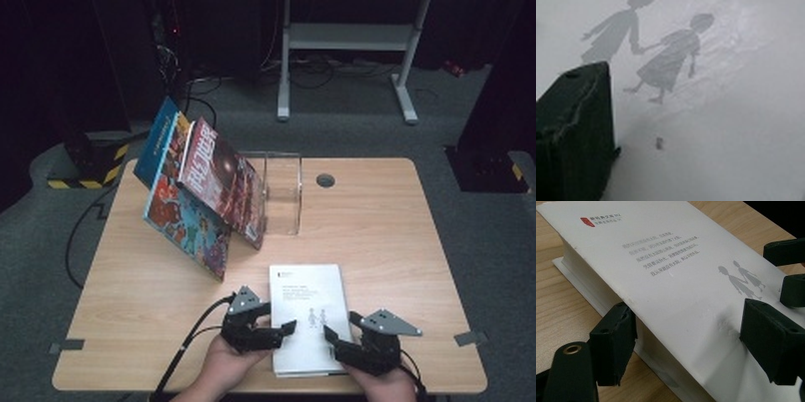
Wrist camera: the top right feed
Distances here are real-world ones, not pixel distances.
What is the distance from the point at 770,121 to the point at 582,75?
42 mm

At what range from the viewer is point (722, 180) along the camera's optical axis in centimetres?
9.0

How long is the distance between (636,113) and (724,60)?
0.084 feet

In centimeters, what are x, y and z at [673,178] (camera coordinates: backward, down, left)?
(-9.2, 1.6, -0.1)

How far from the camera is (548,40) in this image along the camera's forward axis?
0.131 meters

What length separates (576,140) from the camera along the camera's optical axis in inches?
2.87

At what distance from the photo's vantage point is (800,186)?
87 millimetres

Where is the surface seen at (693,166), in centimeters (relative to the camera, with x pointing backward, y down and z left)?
(-9.2, 1.4, -0.5)

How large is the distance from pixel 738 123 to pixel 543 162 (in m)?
0.046

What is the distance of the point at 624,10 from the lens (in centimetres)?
13.3

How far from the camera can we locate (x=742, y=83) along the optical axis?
102 mm

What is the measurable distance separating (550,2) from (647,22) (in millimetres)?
40

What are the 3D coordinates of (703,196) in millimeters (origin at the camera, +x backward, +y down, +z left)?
(-89, 20, -7)

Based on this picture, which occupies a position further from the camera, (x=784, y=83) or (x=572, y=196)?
(x=784, y=83)

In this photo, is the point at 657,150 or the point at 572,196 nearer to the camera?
the point at 572,196

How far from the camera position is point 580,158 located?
7.5cm

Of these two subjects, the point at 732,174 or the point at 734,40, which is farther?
the point at 734,40

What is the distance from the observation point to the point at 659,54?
0.114 meters

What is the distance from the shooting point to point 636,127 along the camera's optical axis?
0.100 meters
